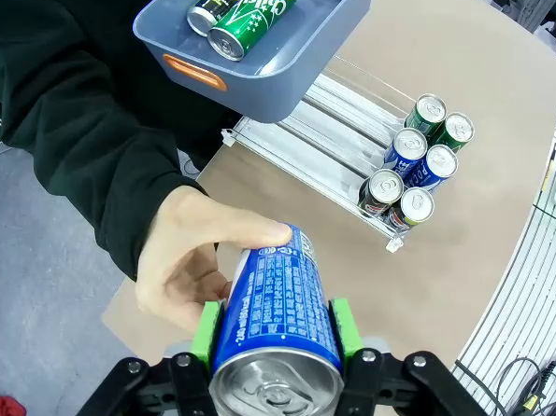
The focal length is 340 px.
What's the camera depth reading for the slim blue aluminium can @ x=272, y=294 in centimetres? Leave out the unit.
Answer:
12.8
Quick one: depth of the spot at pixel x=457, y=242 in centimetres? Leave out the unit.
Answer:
56.1
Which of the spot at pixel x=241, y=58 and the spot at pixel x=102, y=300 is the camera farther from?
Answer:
spot at pixel x=102, y=300
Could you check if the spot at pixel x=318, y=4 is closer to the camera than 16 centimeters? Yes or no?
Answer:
No
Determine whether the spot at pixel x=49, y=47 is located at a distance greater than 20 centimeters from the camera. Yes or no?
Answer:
Yes
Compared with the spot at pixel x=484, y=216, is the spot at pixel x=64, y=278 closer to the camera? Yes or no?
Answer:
No
